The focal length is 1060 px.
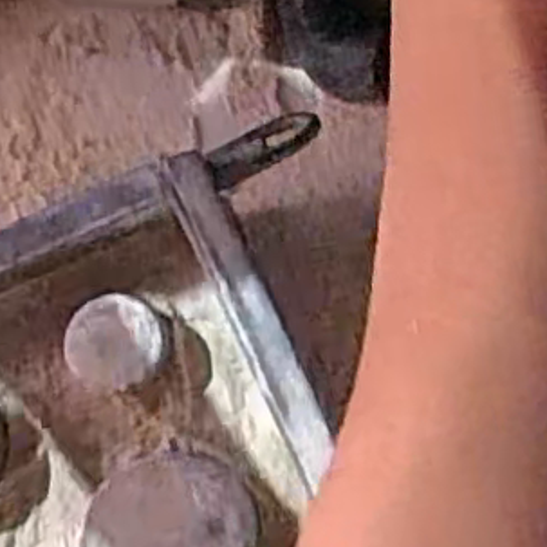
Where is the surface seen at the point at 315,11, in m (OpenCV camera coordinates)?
(0.024, -0.155, 0.613)

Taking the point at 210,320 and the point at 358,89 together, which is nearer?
the point at 210,320

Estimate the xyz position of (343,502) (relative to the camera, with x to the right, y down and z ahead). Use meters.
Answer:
(0.011, 0.034, 0.165)

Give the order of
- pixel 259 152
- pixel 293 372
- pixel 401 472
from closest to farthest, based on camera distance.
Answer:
pixel 401 472 < pixel 293 372 < pixel 259 152

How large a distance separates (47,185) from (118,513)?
0.221 metres

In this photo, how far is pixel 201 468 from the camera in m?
0.482

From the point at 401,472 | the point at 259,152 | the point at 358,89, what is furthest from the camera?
the point at 358,89

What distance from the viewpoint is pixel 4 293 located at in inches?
21.02

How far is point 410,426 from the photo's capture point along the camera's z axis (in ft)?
0.538

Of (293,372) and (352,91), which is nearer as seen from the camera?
(293,372)

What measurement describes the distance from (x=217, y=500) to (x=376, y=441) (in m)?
0.320

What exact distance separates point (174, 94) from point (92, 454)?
0.728 feet

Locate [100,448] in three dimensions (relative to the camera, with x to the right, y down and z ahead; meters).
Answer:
(-0.080, 0.080, 0.514)

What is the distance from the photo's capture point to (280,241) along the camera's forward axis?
2.024ft

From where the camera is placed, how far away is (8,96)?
2.069 ft

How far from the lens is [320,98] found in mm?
617

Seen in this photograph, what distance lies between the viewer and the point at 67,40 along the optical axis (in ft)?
2.079

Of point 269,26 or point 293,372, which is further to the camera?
point 269,26

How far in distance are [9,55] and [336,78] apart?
19.5 cm

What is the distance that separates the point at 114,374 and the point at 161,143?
0.185 m

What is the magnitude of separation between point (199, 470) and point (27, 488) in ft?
0.293

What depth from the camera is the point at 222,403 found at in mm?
517

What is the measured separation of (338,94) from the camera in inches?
24.20
